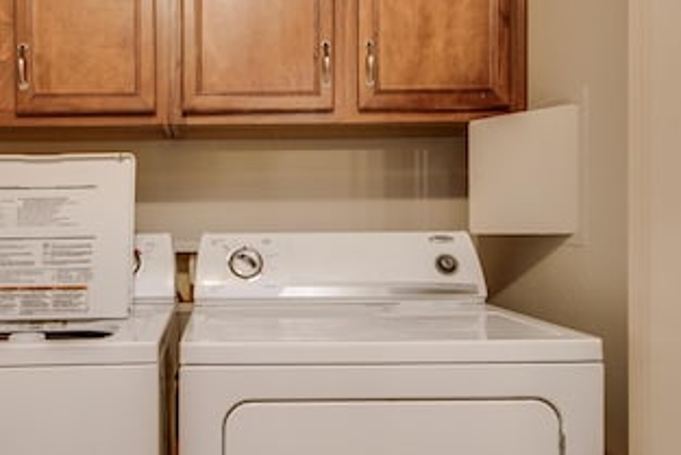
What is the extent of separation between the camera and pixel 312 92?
1977 millimetres

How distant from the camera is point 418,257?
80.6 inches

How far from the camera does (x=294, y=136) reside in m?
2.26

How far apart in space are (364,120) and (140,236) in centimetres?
69

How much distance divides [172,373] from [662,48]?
127cm

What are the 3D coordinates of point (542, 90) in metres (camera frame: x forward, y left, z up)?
(1.98, -0.50, 0.34)

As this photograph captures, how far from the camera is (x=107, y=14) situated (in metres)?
1.88

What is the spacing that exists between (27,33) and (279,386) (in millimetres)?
1189

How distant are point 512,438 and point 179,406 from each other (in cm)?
59

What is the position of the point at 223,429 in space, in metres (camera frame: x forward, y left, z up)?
(1.27, 0.21, -0.36)

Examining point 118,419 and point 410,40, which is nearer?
point 118,419

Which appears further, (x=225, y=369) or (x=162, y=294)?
(x=162, y=294)

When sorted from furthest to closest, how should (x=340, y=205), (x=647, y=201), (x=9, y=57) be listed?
(x=340, y=205) > (x=9, y=57) > (x=647, y=201)

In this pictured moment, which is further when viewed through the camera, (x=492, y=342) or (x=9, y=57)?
(x=9, y=57)

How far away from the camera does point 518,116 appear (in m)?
1.97

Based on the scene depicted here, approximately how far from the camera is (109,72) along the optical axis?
74.2 inches

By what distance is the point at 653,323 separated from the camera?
1.16 metres

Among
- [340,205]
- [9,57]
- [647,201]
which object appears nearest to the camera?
[647,201]

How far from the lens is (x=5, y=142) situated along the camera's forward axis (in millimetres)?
2168

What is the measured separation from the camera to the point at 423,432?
1.31m

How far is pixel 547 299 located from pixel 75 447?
1.22 metres

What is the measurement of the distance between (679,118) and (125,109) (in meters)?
1.31

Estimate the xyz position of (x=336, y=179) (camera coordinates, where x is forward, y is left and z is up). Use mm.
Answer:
(2290, 21, 144)
